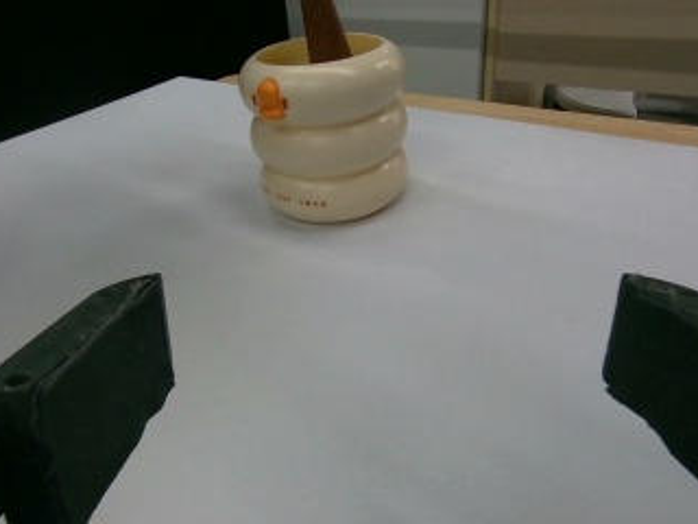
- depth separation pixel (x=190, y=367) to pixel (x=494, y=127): 20cm
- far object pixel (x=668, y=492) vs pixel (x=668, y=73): pixel (x=668, y=73)
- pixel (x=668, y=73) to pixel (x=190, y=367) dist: 142cm
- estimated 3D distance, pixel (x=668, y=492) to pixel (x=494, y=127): 33cm
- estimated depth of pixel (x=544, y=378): 20cm
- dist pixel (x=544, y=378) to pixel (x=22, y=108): 131cm
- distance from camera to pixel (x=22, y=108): 110cm
